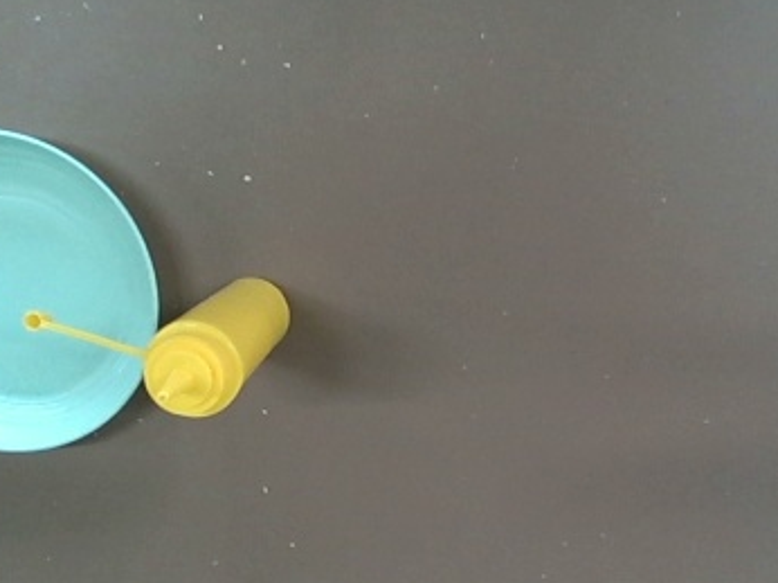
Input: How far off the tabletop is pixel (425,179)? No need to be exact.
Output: Pixel (425,179) is 0cm above the tabletop.
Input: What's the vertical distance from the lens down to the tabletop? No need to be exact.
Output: The lens's height over the tabletop is 54cm.
